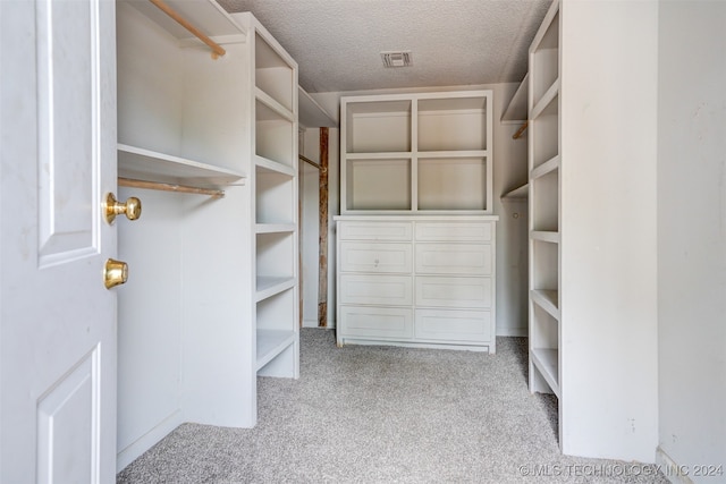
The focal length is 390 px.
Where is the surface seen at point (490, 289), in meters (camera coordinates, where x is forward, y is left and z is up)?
(2.82, -0.93, -0.35)

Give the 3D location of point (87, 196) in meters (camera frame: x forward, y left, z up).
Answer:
(0.67, 0.47, 0.08)

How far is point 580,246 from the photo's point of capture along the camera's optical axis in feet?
5.16

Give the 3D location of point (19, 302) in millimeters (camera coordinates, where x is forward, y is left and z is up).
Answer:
(487, 433, -76)

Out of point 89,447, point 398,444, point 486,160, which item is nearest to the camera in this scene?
point 89,447

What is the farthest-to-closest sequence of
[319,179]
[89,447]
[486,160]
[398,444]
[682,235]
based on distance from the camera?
[319,179] → [486,160] → [398,444] → [682,235] → [89,447]

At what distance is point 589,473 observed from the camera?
1.47 metres

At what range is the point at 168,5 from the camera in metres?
1.51

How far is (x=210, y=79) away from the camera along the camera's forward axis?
1823mm

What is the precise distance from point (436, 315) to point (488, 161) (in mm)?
1246

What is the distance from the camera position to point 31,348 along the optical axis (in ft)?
1.67

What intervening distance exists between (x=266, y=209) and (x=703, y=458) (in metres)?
2.24

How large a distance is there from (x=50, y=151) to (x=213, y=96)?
4.61 feet

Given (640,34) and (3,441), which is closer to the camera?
(3,441)

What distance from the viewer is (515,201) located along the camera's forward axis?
131 inches

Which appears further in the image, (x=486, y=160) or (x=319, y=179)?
(x=319, y=179)

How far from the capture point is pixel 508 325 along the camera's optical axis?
132 inches

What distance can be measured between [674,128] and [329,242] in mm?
2686

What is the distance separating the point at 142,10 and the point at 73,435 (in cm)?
163

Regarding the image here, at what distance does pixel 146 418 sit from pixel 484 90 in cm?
314

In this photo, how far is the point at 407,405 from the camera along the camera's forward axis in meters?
2.03

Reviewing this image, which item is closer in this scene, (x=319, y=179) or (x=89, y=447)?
(x=89, y=447)

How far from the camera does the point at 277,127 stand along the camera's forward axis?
2338mm
